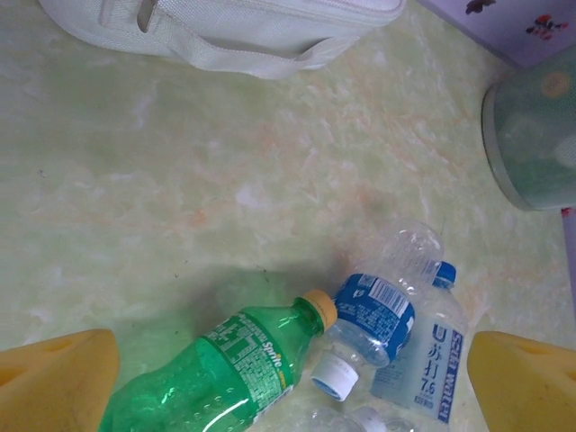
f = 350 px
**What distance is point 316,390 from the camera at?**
About 29.2 cm.

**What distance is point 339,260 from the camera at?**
About 32.6 cm.

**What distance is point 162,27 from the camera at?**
About 21.0 cm.

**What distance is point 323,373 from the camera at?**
About 25.5 cm.

